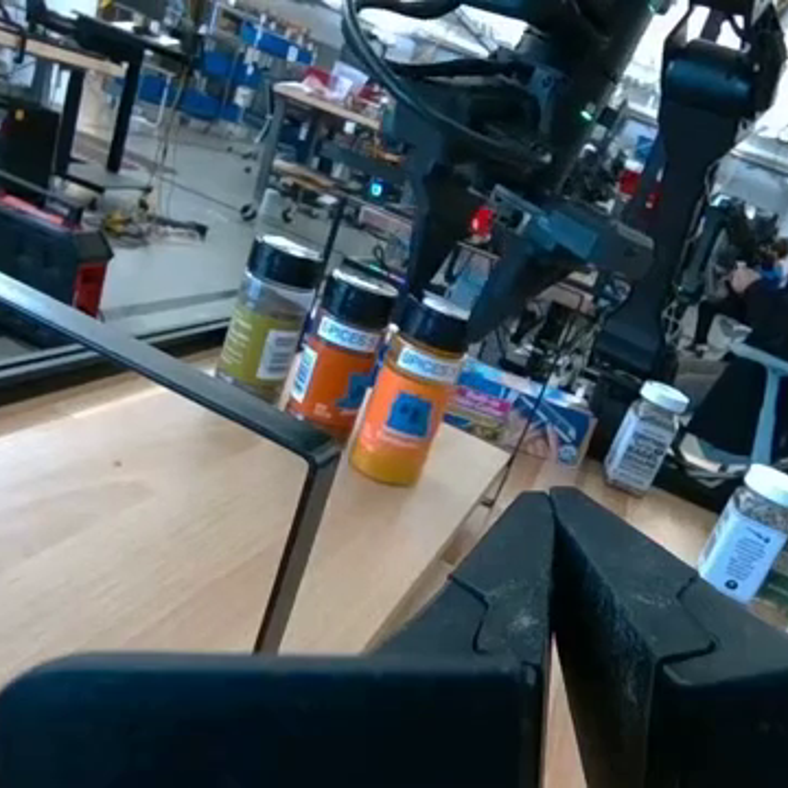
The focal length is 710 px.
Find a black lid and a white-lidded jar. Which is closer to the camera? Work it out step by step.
Black lid: at (283, 261), depth ≈ 43.0 cm
White-lidded jar: at (745, 543), depth ≈ 53.3 cm
Compare the depths: 43.0 < 53.3
Closer: black lid
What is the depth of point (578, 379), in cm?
79.2
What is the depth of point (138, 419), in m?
0.40
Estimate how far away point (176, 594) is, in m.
0.28
